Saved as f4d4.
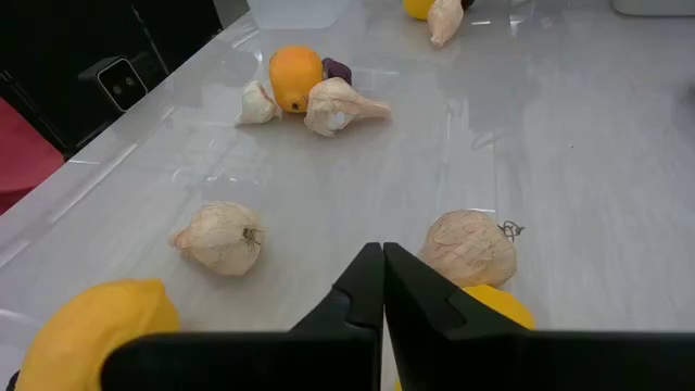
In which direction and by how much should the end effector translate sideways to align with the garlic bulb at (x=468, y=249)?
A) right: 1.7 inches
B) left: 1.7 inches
A
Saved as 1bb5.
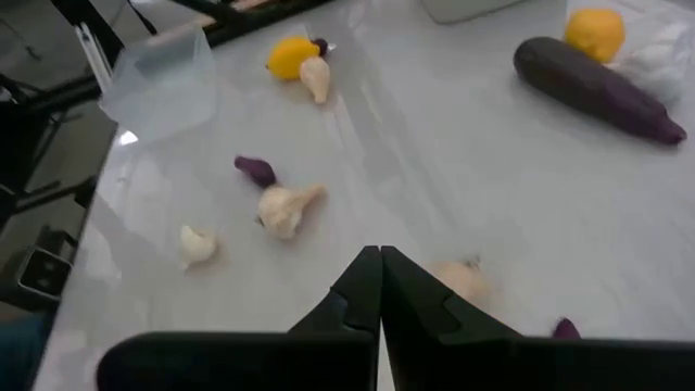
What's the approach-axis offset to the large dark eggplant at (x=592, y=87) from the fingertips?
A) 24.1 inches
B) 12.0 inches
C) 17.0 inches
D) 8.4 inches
D
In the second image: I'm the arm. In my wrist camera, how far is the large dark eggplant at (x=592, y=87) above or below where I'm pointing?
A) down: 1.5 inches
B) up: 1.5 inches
B
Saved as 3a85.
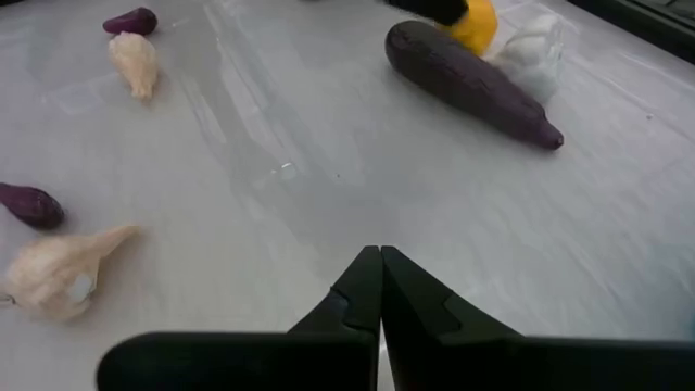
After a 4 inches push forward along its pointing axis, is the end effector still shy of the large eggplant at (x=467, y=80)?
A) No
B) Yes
B
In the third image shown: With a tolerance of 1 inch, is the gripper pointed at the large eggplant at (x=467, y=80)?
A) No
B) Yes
A
